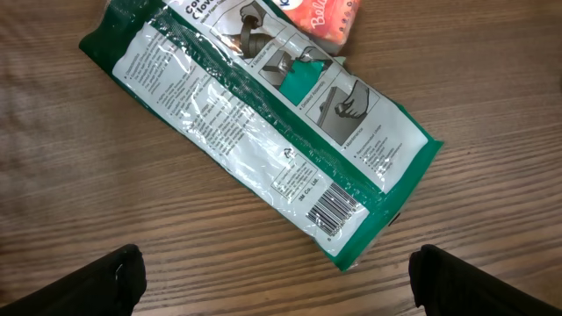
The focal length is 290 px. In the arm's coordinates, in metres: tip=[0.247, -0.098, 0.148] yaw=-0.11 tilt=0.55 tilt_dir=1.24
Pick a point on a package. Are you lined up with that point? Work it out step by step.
Package: pixel (327, 148)
Spot straight below the gripper: (256, 209)
Error right in the image ≈ 0.053 m
Error up in the image ≈ 0.052 m
Image right, in the arm's axes = (cos(yaw), sin(yaw)) = (cos(-0.11), sin(-0.11)) = (0.994, -0.110)
Image up, in the arm's axes = (-sin(yaw), cos(yaw)) = (0.110, 0.994)
Move = error right * image right + error up * image up = 0.053 * (0.994, -0.110) + 0.052 * (0.110, 0.994) = (0.058, 0.046) m
Goal = tip + move = (0.247, -0.098) + (0.058, 0.046) = (0.305, -0.052) m
Length of the move = sqrt(0.058^2 + 0.046^2) = 0.074 m
Lined up (within 0.02 m)? 0.074 >= 0.02, so no
